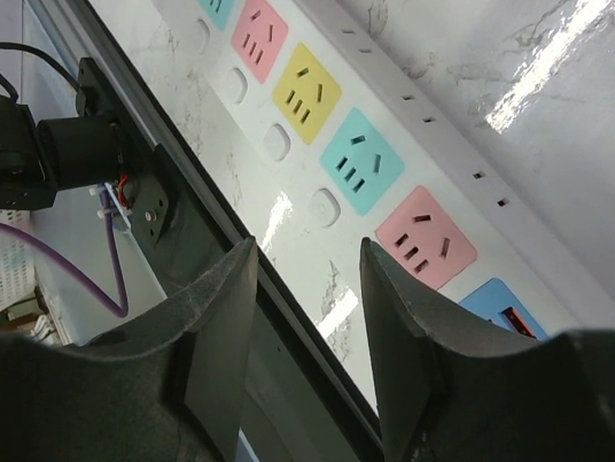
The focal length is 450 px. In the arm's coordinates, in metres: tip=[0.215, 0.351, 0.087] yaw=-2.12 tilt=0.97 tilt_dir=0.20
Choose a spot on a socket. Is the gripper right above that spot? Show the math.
Socket: pixel (419, 233)
Going straight down, the gripper lands at: (389, 221)
Error right in the picture: about 0.014 m
Error up in the picture: about -0.002 m
Picture right, in the arm's axes = (cos(yaw), sin(yaw)) = (cos(-2.12), sin(-2.12)) = (-0.522, -0.853)
Picture up, in the arm's axes = (-sin(yaw), cos(yaw)) = (0.853, -0.522)
Move = error right * picture right + error up * picture up = 0.014 * (-0.522, -0.853) + (-0.002) * (0.853, -0.522) = (-0.009, -0.011) m
Target = tip + move = (0.215, 0.351) + (-0.009, -0.011) = (0.206, 0.340) m
Distance to move = sqrt((-0.009)^2 + (-0.011)^2) = 0.014 m
Lined up (within 0.02 m)? 0.014 < 0.02, so yes
